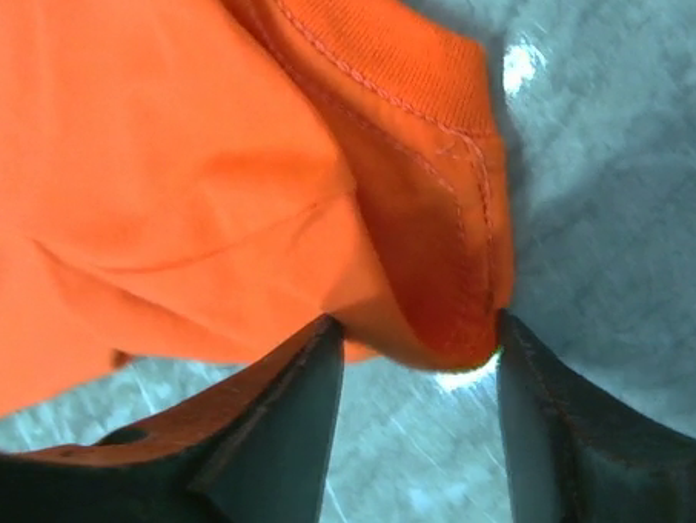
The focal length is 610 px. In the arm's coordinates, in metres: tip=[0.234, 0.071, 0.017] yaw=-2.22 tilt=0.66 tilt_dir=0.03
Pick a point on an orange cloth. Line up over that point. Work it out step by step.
Orange cloth: pixel (206, 143)
Going straight down, the gripper lands at: (429, 319)
Gap right in the picture: about -0.064 m
Gap up in the picture: about 0.040 m
Picture right, in the arm's axes = (cos(yaw), sin(yaw)) = (cos(-2.22), sin(-2.22)) = (-0.605, -0.797)
Picture up, in the arm's axes = (-sin(yaw), cos(yaw)) = (0.797, -0.605)
Move = gap right * picture right + gap up * picture up = -0.064 * (-0.605, -0.797) + 0.040 * (0.797, -0.605) = (0.071, 0.027) m
Goal = tip + move = (0.234, 0.071) + (0.071, 0.027) = (0.305, 0.098) m
Distance to move = sqrt(0.071^2 + 0.027^2) = 0.076 m
Already lined up (within 0.02 m)? 0.076 >= 0.02, so no
